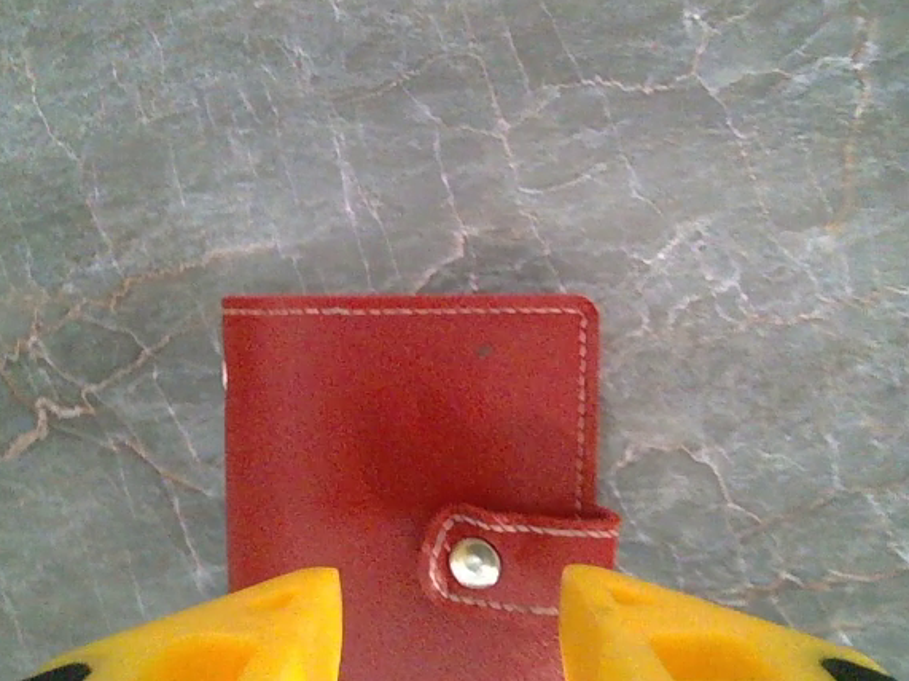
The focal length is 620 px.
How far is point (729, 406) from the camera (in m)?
0.13
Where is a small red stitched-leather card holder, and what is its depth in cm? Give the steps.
Pixel: (400, 428)
Endpoints: (228, 521), (616, 521)
Span in the image = 616 - 228 = 388 px
Real span ~ 8.7 cm
Depth = focal length * real span / span in the image = 620 * 8.7 / 388 = 13.9 cm
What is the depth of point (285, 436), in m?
0.14
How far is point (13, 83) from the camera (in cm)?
13.8
